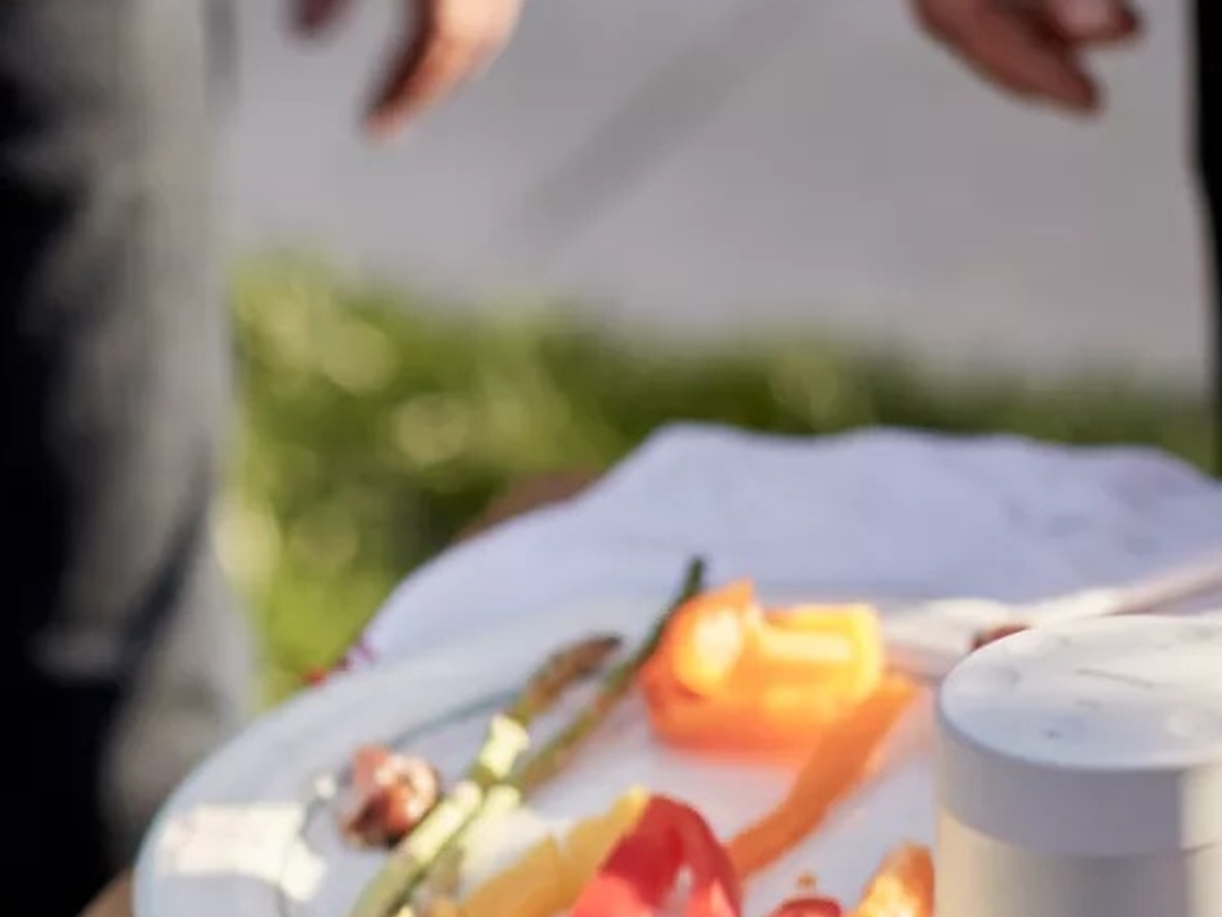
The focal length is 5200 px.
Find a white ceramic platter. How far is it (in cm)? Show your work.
Pixel: (439, 700)
Edge pixels: (146, 838), (928, 838)
Size in pixels = 928 - 146 = 782 px
Actual size ≈ 19.5 cm
Distance from the camera = focal length * actual size / size in pixels = 5200 * 19.5 / 782 = 129.7 cm
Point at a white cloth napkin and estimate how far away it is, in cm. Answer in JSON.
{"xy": [941, 541], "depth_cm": 141.9}
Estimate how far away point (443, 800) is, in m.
1.311
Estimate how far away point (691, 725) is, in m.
1.324
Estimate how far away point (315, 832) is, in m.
1.318
